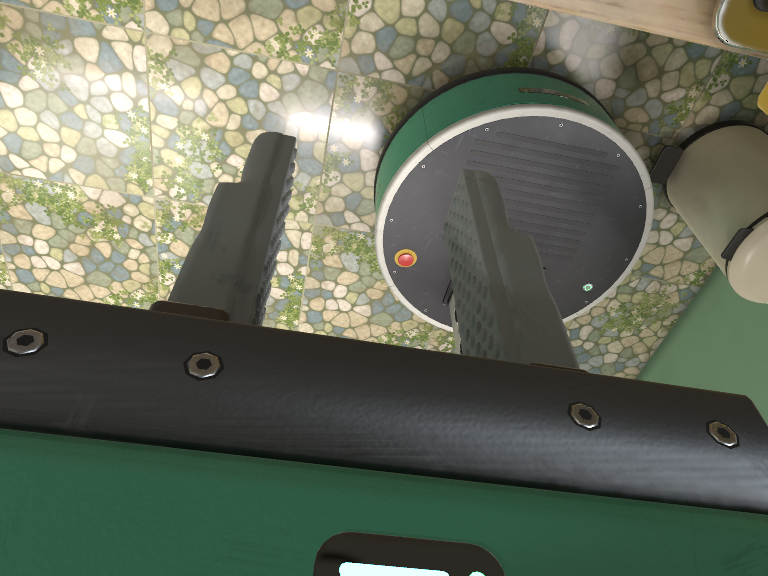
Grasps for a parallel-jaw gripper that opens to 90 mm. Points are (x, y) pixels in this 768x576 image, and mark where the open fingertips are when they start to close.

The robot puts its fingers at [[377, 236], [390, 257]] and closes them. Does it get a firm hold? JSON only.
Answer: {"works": false, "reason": "misses"}

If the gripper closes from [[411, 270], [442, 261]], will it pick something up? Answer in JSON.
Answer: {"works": false, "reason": "misses"}

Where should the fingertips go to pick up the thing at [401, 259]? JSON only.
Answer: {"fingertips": [[393, 258], [418, 256]]}

